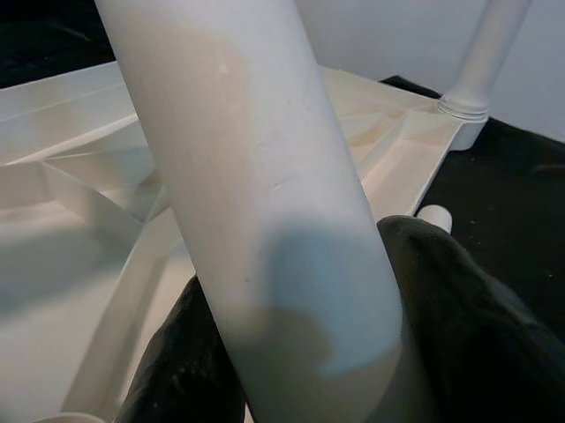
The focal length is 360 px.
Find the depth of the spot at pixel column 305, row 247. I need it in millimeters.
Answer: Roughly 58 millimeters.
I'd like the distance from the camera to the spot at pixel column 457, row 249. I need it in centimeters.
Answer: Roughly 7.1 centimeters.
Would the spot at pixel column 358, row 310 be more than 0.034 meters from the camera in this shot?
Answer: Yep.
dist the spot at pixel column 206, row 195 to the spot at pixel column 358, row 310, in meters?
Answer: Roughly 0.032 meters.
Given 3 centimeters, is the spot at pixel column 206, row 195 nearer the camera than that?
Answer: Nope.
